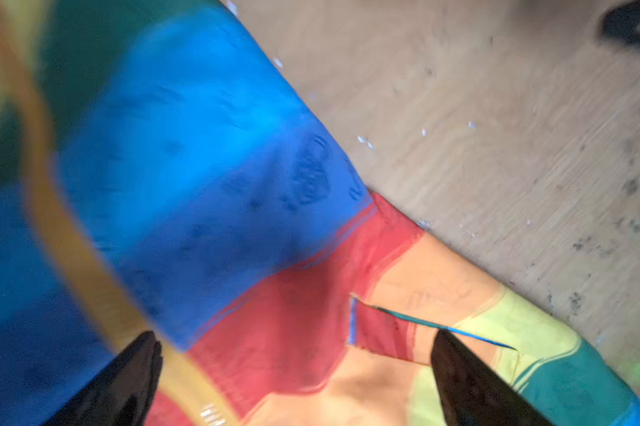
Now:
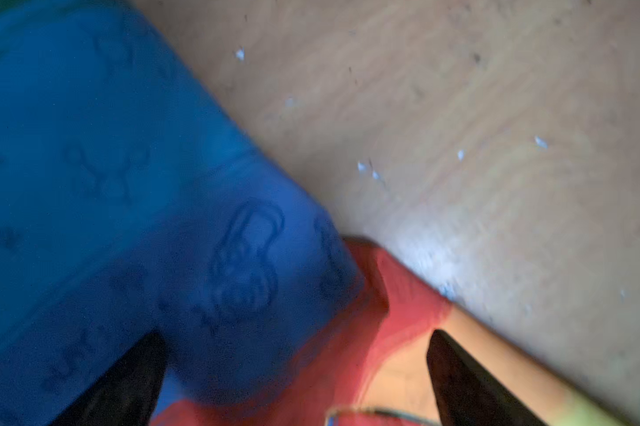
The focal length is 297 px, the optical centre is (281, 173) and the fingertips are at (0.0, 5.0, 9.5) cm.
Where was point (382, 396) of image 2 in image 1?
[381, 299]
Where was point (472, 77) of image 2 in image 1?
[427, 83]
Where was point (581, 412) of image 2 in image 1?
[511, 302]
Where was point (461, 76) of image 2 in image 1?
[421, 82]
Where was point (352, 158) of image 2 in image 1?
[354, 134]
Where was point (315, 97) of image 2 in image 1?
[329, 93]
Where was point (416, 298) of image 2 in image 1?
[402, 227]
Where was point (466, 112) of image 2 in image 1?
[425, 105]
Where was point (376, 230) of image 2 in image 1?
[374, 182]
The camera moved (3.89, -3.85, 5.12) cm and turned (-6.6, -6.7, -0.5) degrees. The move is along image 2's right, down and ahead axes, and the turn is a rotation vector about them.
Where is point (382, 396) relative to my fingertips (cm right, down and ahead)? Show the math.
In image 1: (381, 299)
Lens distortion: small
Corrected for the turn = (381, 299) rotated by (6.6, 6.7, 0.5) degrees = (415, 266)
Parallax in y = 266 − 396 = -130 px
Pixels from centre = 266 − 173 = 93 px
Depth = (focal length × move down − pixels from centre × move ahead) / parallax = (297 × (-3.85) − 93 × 5.12) / (-130) = (-1143.45 − 476.16) / (-130) = -1619.61 / (-130) = 12.5 cm
Right of the camera ≈ 4.2 cm
Down from the camera ≈ 8.8 cm
From the fingertips = (right, down, depth) − fingertips = (4.2, 8.8, 12.5) − (0.0, 5.0, 9.5) = (4.2, 3.8, 3.0) cm
Would the fingertips close on that exact spot? no
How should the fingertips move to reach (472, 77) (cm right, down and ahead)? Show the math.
In image 1: (427, 83)
Lens distortion: small, but non-square pixels can throw off triangulation
Depth by eye ≈ 12.6 cm
Right of the camera ≈ 8.1 cm
Down from the camera ≈ -3.8 cm
From the fingertips = (right, down, depth) − fingertips = (8.1, -3.8, 12.6) − (0.0, 5.0, 9.5) = (8.1, -8.8, 3.1) cm
Would the fingertips close on that exact spot? no
